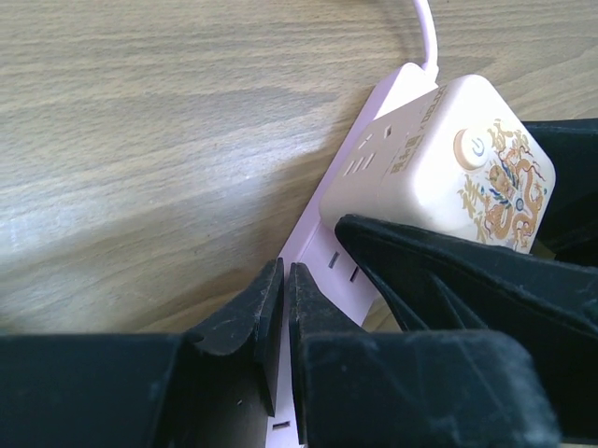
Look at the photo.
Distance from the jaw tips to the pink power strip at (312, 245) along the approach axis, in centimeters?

1.1 cm

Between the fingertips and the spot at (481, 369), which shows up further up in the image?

The fingertips

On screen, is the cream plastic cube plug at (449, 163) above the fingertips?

Yes

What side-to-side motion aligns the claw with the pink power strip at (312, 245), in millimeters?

11 mm to the right

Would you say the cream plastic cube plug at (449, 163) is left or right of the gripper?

Right

